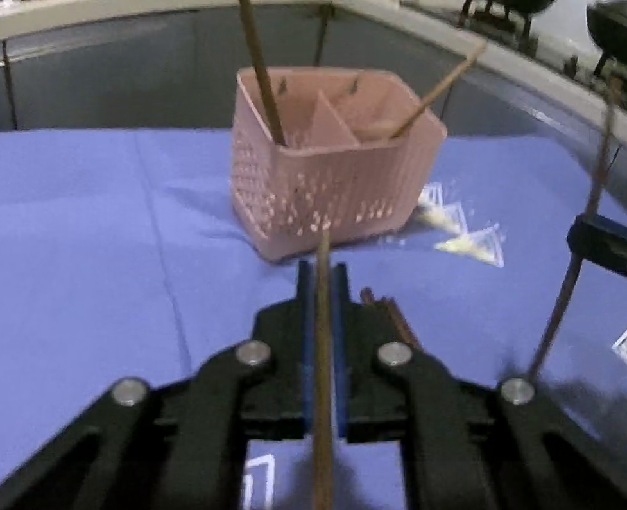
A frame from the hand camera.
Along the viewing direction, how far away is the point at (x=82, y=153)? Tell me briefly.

Roughly 35.5 centimetres from the viewpoint.

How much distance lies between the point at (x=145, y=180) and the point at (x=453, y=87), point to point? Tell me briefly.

I'd say 66.9 centimetres.

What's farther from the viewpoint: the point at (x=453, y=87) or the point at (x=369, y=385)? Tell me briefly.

The point at (x=453, y=87) is deeper.

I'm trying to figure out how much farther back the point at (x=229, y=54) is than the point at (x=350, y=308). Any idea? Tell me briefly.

Around 64.6 centimetres deeper.

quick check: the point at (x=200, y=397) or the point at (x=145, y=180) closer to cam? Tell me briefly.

The point at (x=200, y=397), I think.

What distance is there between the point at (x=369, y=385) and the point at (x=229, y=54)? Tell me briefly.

About 82.0 centimetres, straight-line.

